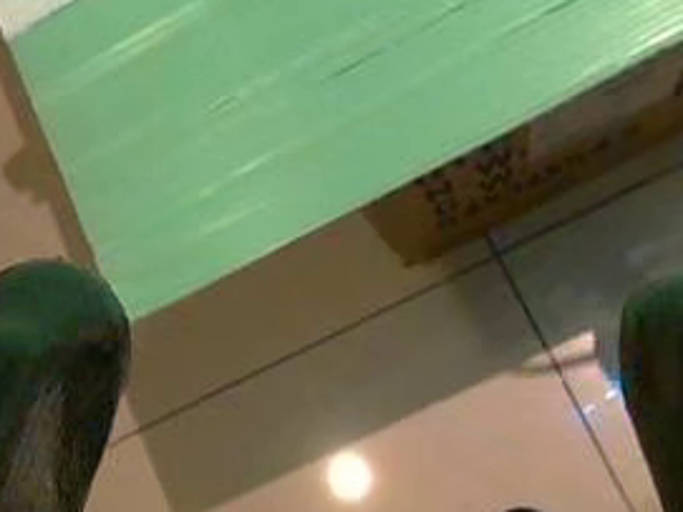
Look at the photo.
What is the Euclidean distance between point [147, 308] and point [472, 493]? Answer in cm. 50.0 cm
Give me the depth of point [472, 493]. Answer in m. About 0.740 m.
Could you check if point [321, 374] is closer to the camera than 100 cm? yes
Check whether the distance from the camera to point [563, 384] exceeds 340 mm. yes
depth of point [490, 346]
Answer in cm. Its depth is about 75.5 cm.
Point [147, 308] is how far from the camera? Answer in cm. Roughly 28.7 cm from the viewpoint.
